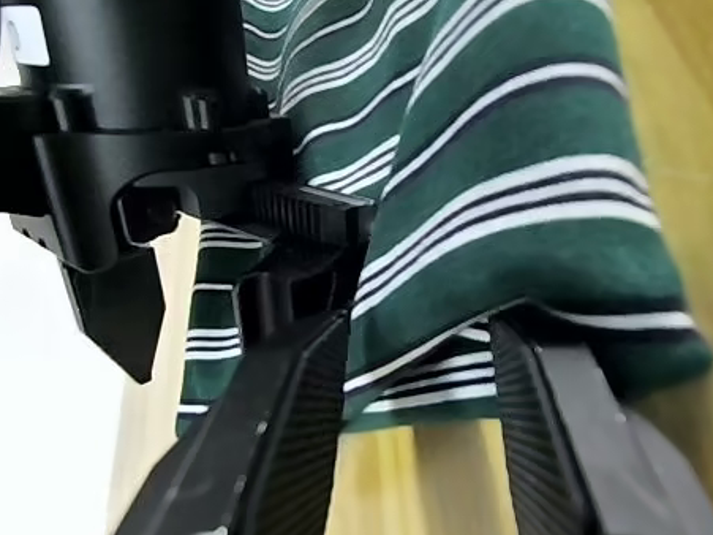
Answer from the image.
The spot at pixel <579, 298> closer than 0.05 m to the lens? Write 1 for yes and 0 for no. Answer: 0
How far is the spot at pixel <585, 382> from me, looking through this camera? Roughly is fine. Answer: about 0.06 m
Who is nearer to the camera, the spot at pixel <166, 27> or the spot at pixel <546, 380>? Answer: the spot at pixel <546, 380>
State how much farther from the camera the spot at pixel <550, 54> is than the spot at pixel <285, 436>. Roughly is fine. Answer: about 0.02 m
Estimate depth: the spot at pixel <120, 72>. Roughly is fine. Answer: about 0.14 m
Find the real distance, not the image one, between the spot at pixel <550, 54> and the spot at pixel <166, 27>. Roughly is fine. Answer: about 0.10 m
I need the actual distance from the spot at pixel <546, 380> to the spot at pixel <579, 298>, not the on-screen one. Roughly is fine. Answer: about 0.02 m
